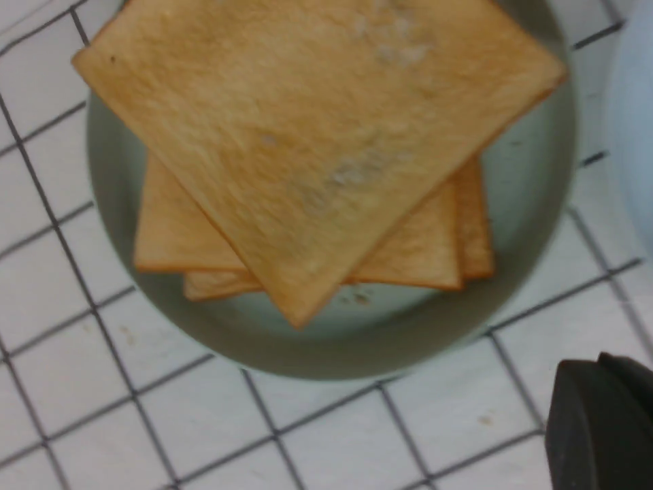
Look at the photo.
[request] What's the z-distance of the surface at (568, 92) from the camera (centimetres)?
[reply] About 21.8 cm.
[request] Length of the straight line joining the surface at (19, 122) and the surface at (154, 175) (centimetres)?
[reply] About 10.1 cm.
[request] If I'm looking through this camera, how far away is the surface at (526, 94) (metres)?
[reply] About 0.187 m.
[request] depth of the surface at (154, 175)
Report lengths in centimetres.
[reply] About 22.7 cm.
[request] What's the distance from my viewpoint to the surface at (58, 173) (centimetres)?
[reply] About 27.9 cm.
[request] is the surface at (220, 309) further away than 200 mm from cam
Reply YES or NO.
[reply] YES.
